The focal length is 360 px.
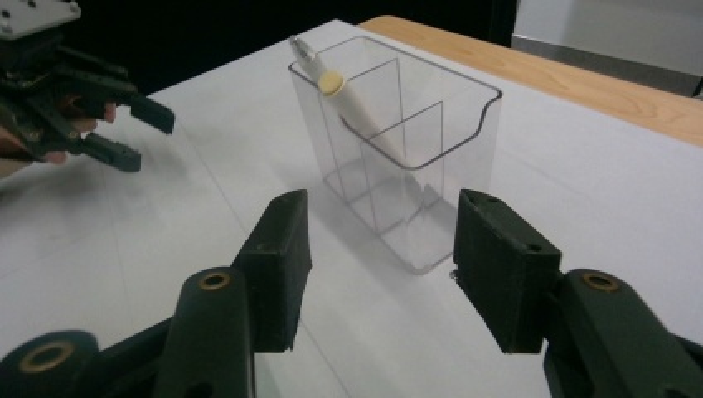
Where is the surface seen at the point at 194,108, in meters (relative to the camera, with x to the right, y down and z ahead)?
(-0.193, -0.111, 0.444)

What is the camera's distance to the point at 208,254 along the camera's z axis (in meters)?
0.267

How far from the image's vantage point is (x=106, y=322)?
0.237 metres

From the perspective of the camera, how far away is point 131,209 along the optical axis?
0.321m

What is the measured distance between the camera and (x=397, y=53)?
22.7cm

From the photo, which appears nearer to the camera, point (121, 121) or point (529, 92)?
point (529, 92)

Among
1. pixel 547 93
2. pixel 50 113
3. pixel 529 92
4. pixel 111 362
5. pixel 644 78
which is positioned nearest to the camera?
pixel 111 362

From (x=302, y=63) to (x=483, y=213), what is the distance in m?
0.147

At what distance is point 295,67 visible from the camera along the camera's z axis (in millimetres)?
237

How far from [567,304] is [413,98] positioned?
0.190 meters

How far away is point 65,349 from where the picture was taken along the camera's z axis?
0.054 metres

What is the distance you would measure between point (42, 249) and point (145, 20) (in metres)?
0.779

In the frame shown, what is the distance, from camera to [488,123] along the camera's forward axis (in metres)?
0.174

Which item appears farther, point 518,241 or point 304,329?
point 304,329

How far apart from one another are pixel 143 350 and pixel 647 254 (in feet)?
0.834

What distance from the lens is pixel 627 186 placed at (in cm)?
24.6

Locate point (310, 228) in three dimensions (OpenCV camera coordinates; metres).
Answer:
(-0.030, 0.022, 0.268)
